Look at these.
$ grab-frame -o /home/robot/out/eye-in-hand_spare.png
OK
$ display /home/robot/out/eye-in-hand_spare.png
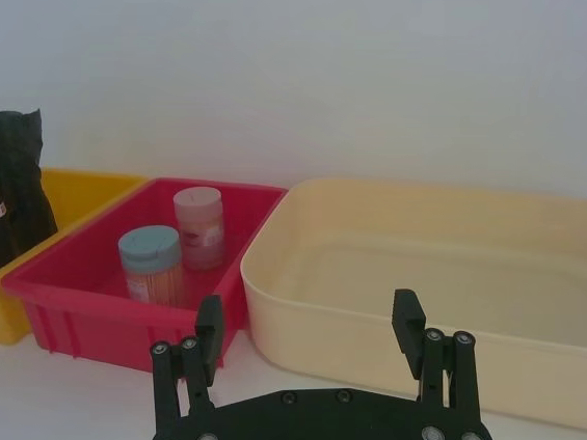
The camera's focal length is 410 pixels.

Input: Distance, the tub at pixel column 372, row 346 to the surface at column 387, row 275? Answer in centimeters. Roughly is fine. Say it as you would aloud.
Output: Seventeen centimetres
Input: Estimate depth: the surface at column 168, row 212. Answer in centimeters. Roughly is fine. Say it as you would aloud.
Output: Fifty-one centimetres
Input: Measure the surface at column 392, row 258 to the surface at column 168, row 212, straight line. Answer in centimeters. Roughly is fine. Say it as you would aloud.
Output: Twenty-eight centimetres
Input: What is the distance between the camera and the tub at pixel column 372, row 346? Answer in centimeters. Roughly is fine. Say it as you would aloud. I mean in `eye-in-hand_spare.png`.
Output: Twenty-nine centimetres
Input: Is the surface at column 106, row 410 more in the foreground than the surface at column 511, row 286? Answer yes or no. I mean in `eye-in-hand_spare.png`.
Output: Yes
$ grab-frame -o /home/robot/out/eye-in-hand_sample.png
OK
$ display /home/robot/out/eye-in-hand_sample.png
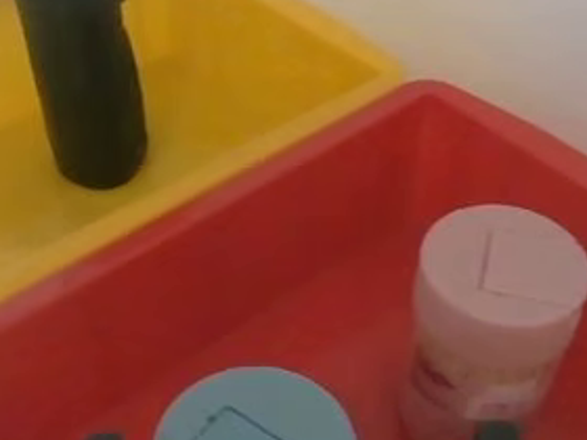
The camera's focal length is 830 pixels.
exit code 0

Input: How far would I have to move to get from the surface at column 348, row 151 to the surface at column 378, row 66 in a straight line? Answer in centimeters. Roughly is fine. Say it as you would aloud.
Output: Five centimetres
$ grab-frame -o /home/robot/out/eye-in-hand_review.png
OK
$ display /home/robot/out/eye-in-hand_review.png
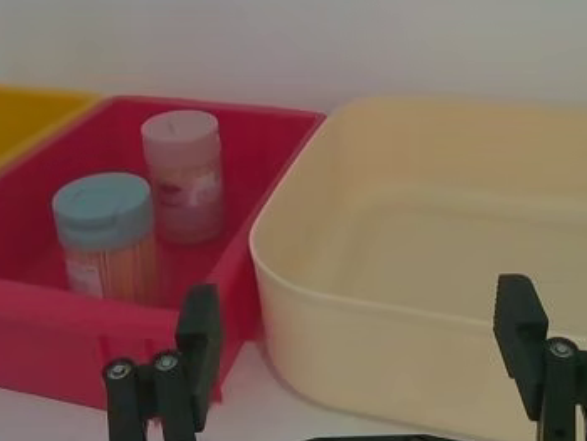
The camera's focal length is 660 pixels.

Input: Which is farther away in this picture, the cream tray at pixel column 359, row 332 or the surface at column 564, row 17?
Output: The surface at column 564, row 17
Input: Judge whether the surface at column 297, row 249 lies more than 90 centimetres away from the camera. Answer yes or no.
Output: No
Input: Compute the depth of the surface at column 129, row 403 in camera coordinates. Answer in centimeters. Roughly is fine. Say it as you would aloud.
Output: Fourteen centimetres
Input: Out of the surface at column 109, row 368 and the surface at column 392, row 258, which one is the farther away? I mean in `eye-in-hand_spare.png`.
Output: The surface at column 392, row 258
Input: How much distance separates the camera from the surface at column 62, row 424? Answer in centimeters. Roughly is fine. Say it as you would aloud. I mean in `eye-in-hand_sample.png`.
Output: Twenty-eight centimetres
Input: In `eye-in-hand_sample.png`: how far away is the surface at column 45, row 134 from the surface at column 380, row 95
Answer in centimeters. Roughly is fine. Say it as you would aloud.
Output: Seventeen centimetres
